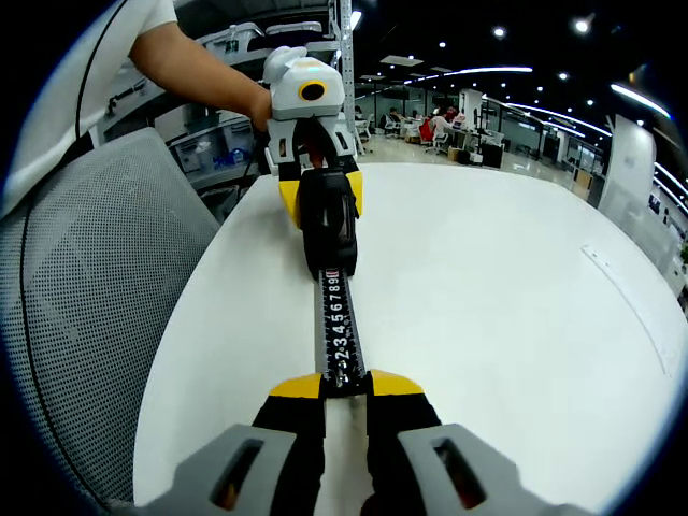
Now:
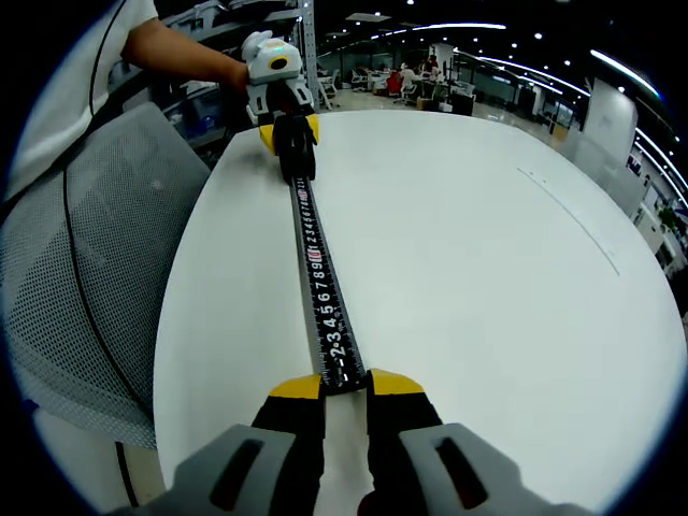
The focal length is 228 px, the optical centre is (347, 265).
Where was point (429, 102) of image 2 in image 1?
[460, 152]
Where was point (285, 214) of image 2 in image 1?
[306, 339]
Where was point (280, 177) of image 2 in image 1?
[302, 260]
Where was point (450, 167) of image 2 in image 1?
[521, 256]
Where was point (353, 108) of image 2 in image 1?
[386, 155]
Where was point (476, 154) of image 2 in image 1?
[539, 230]
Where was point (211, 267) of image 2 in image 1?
[196, 404]
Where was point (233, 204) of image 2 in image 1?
[235, 297]
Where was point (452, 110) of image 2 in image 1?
[482, 160]
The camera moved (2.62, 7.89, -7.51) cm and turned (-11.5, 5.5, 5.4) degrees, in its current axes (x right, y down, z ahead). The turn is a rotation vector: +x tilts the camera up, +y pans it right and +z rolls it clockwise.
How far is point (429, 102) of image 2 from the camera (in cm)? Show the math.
In image 1: (460, 152)
Lens distortion: too large to triangulate
Depth by eye ≈ 329.9 cm
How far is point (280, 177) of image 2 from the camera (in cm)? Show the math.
In image 1: (302, 260)
Lens distortion: too large to triangulate
Depth by eye ≈ 29.1 cm
